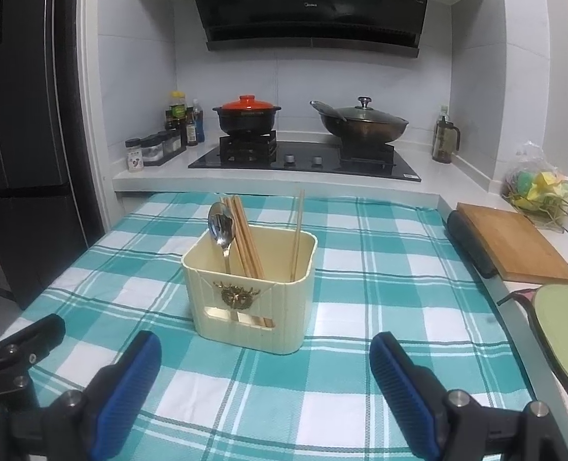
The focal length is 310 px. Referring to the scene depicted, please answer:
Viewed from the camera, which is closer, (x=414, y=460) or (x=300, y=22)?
(x=414, y=460)

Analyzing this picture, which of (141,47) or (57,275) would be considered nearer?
(141,47)

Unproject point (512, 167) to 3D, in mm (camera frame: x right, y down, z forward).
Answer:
(723, -208, 775)

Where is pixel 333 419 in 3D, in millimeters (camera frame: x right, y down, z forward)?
(61, 216, 308)

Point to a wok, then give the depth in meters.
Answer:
(363, 125), 0.937 meters

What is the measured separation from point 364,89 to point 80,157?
45.10 inches

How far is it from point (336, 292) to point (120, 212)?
2.702ft

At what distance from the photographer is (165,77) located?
1186 mm

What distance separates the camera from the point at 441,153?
1.182 metres

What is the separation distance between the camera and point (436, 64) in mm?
1121

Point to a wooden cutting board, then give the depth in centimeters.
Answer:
(516,247), 50.4 centimeters

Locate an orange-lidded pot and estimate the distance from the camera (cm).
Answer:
(247, 115), 103.0 cm

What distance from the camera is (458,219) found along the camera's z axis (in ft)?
2.159

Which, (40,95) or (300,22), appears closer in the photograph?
(40,95)

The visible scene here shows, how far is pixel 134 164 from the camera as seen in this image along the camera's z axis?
96.0cm

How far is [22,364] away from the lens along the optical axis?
9.0cm

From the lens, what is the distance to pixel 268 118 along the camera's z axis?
3.520 feet

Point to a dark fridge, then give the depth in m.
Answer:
[11, 115], 0.797 m

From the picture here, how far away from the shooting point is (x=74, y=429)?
5.7 cm

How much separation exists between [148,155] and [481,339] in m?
1.091

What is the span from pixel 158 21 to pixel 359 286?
1.291 meters
